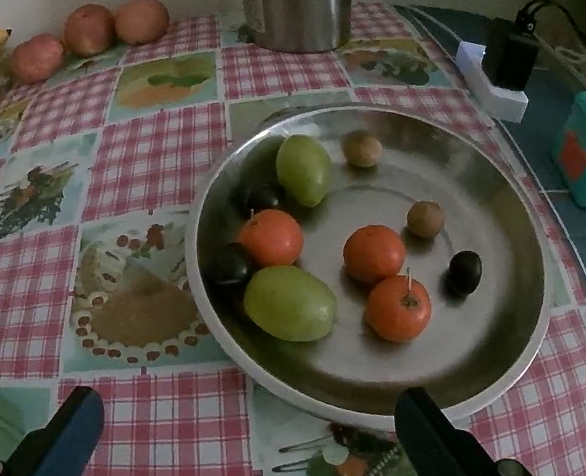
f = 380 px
Of pixel column 210, row 19 and pixel column 89, row 267, the one in front from the camera's view is pixel column 89, row 267.
The depth of pixel column 128, row 191 is 281 millimetres.
Taking depth into account, pixel column 408, row 47 and pixel column 424, row 4 are 188 millimetres apart.
Pixel column 314, row 405 lies at a distance from pixel column 128, row 191 of about 218 millimetres.
Between pixel column 13, row 125 and pixel column 314, row 405, the more distant from the lens is pixel column 13, row 125.
In the comparison between pixel column 424, row 4 and pixel column 408, row 47, the closer to the camera is pixel column 408, row 47.
